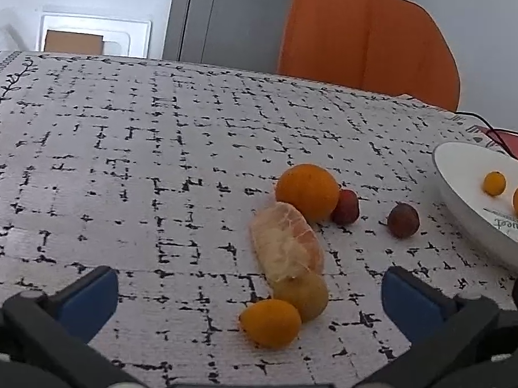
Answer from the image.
[request] In terms of the image's left and right, which way does the orange chair near (367, 43) go to reach the small orange fruit near (270, 322)?
Options: left | right
[reply] left
[request] Is the small orange fruit near (270, 322) over 6 centimetres across?
Options: No | Yes
[reply] No
[request] To end up at the small orange fruit near (270, 322), does the orange chair near (367, 43) have to move farther from the camera or closer to it?
Options: farther | closer
[reply] closer
[request] Which way, closer to the camera or farther from it, must the orange chair near (367, 43) be carried to arrive at the yellow-green fruit near (303, 295)?
Options: farther | closer
[reply] closer
[request] in the picture, is the small orange fruit near (270, 322) down or up relative to the orange chair near (367, 43)?
Options: up | down
[reply] down
